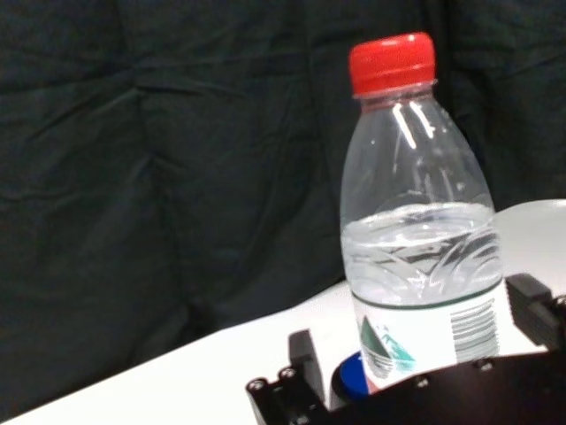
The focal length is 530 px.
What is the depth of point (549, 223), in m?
0.654
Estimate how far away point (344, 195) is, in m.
0.220
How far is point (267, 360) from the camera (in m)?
0.464
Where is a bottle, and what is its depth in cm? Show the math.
Position in the image: (421, 239)
Opposite edges: (341, 222), (489, 194)
Size in pixels = sqrt((489 - 341)^2 + (222 - 194)^2) = 151 px
Physical size: about 5.9 cm
Distance = focal length * physical size / size in pixels = 530 * 5.9 / 151 = 20.7 cm
